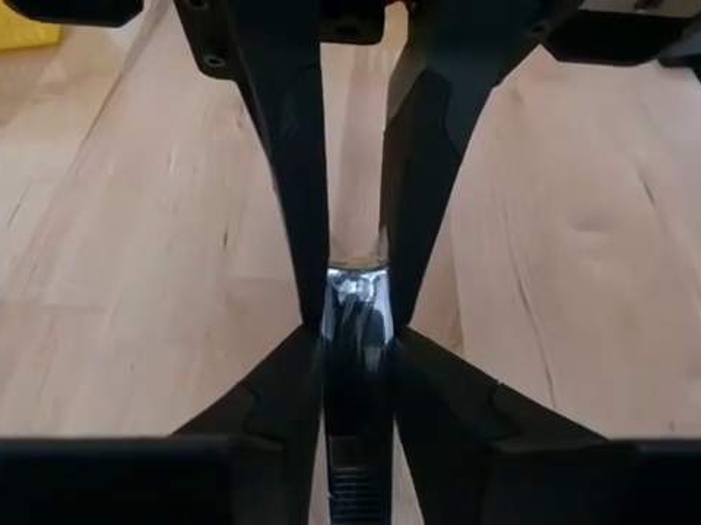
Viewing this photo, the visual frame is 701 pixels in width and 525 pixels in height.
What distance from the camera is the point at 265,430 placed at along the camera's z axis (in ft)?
0.196

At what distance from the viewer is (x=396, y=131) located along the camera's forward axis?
0.112 metres

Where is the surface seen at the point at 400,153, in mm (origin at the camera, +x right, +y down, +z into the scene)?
(11, -24, 104)

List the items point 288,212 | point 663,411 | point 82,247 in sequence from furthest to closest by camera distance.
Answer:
point 82,247 > point 663,411 > point 288,212

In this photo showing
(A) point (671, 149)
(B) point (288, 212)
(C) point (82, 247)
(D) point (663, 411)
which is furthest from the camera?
(A) point (671, 149)

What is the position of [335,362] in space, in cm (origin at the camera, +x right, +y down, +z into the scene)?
(-0.3, 2.0, 9.7)

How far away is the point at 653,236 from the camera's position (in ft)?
0.700

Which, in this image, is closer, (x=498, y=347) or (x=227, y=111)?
(x=498, y=347)

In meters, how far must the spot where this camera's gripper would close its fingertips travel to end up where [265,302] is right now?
0.082

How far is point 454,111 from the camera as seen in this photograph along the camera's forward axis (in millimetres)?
98

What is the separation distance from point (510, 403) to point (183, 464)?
5.0 cm

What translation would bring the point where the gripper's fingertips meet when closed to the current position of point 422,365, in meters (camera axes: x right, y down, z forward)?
(0.011, -0.002, -0.027)

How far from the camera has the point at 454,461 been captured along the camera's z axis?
0.069m

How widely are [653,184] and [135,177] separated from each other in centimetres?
24.6

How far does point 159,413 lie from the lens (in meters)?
0.156

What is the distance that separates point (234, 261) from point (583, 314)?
13.9 cm

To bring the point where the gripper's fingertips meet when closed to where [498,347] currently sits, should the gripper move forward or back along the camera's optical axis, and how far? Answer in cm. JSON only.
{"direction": "forward", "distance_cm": 6.9}

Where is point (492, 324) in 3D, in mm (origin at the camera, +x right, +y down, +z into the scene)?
(54, 24, 184)

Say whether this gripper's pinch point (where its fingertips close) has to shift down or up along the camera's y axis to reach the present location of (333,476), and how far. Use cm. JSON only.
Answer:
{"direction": "down", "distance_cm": 2.5}

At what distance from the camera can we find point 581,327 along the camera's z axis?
7.29 inches

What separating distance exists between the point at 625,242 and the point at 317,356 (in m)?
0.175

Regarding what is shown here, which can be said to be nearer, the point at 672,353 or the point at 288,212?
the point at 288,212

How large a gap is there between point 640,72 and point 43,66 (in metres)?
0.353

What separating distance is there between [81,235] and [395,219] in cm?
16.1

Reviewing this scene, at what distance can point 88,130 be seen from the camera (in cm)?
23.7

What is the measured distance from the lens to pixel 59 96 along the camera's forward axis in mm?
253

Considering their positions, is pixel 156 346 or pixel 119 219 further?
pixel 119 219
